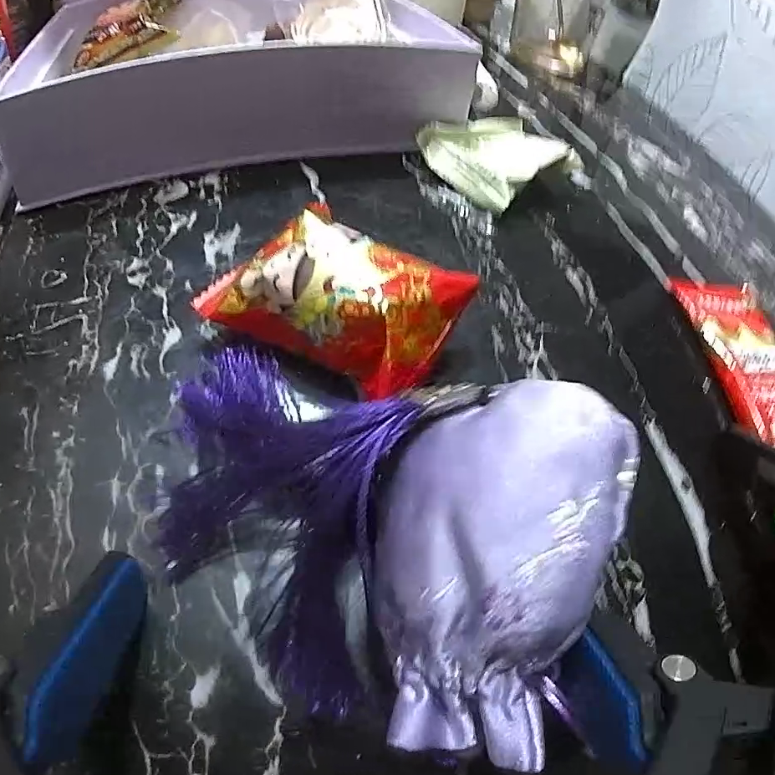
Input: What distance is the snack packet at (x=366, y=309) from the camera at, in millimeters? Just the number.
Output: 127
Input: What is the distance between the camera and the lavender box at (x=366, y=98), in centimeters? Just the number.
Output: 19.6
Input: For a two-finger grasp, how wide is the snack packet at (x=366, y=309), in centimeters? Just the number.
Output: 3.7
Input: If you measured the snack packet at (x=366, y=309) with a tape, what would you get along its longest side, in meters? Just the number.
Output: 0.057
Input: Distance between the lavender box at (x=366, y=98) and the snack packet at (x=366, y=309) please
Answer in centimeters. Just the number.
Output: 13.4
